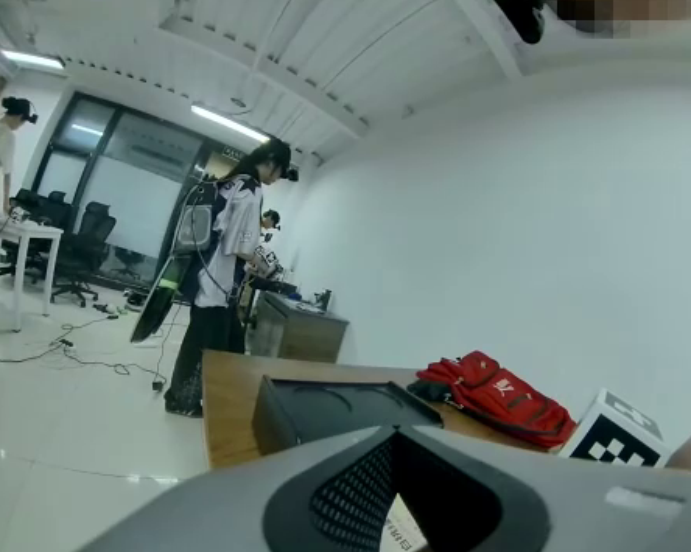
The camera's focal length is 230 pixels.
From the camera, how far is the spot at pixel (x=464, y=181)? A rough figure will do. 130 cm.
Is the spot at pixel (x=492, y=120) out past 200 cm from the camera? No.
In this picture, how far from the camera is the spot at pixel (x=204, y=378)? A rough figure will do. 38 cm.
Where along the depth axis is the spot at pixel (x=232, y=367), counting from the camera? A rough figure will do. 46 cm.
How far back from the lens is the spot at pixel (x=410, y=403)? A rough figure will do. 34 cm.
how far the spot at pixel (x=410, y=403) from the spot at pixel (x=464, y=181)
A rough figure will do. 139 cm.
